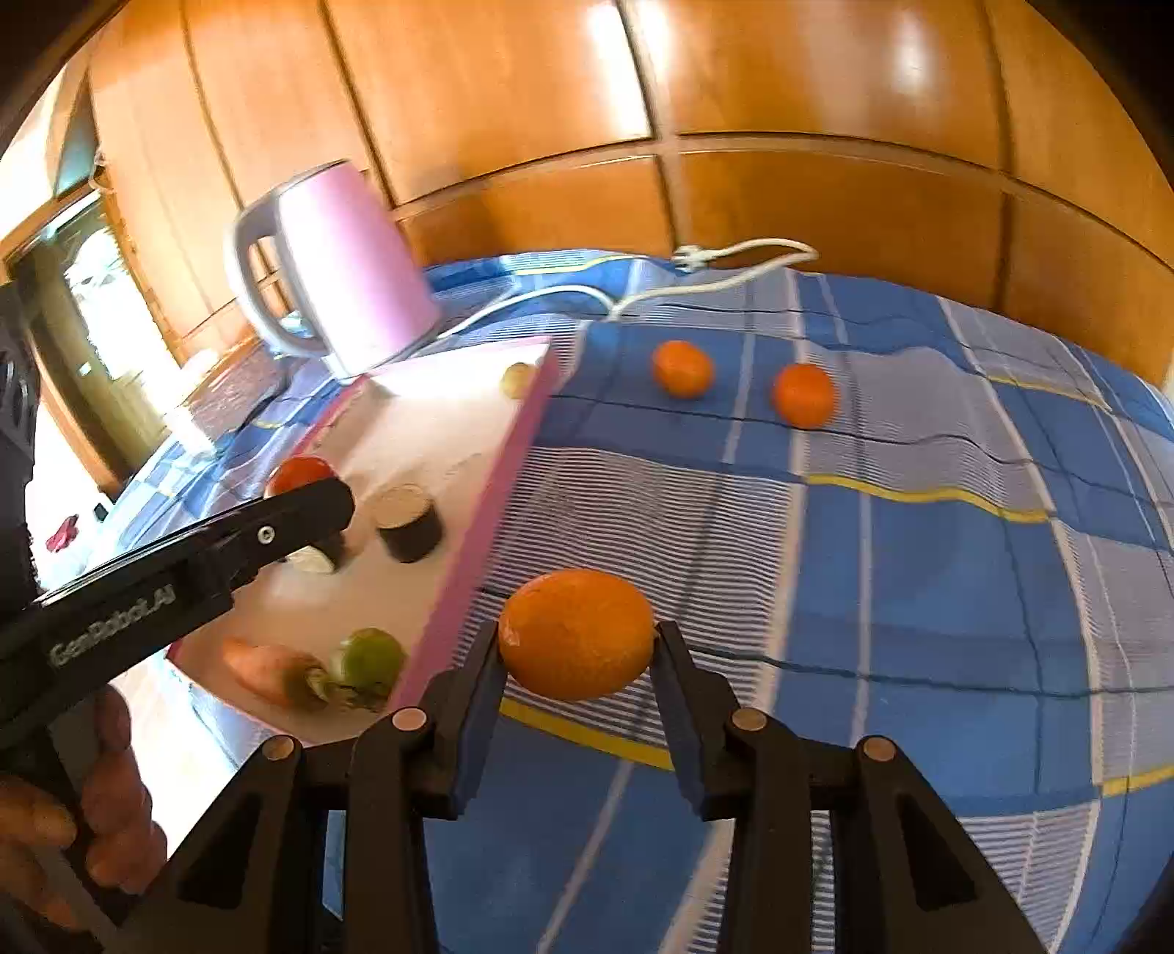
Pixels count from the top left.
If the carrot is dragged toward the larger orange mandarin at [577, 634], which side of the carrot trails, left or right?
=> left
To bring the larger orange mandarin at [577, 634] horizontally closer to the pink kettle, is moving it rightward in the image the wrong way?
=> yes
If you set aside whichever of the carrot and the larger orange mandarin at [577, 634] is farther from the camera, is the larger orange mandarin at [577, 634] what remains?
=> yes
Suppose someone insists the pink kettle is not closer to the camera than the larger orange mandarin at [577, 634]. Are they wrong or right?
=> right
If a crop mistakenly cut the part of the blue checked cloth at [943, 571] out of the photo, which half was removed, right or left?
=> right
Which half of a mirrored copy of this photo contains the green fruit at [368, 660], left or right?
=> right
